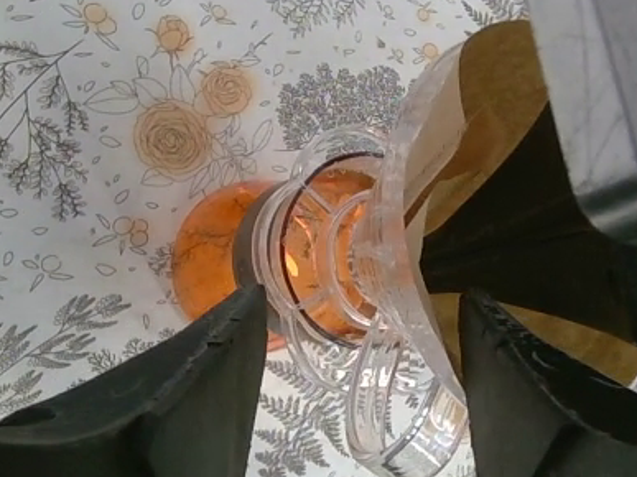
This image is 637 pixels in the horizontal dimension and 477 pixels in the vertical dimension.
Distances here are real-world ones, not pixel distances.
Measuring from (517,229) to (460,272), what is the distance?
0.089 feet

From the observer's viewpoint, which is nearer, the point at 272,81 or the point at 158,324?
the point at 158,324

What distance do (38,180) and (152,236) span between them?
0.058 meters

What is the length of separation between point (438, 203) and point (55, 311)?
214mm

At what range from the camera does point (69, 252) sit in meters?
0.312

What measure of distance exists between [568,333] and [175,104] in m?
0.247

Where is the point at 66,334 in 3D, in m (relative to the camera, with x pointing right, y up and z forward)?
(-0.116, -0.045, 0.308)

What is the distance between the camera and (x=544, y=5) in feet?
0.199

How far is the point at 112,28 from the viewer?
0.328 m

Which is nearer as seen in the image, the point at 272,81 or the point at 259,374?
the point at 259,374

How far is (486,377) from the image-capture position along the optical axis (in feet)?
0.366

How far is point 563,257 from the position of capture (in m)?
0.131

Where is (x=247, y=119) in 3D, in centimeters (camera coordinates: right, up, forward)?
(-3.8, 6.6, 35.4)

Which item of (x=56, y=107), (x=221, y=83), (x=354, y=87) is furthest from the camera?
(x=354, y=87)

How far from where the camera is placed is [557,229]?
5.21 inches

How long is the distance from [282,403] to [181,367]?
0.262 meters

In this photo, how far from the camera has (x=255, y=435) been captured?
1.120 ft

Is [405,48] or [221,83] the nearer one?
[221,83]

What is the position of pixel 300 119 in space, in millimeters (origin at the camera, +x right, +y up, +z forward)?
(-10, 68, 367)

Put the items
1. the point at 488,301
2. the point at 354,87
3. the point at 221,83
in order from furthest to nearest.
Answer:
the point at 354,87 → the point at 221,83 → the point at 488,301

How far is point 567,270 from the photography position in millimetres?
130

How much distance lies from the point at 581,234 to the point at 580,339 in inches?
1.66

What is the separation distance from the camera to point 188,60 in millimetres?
343
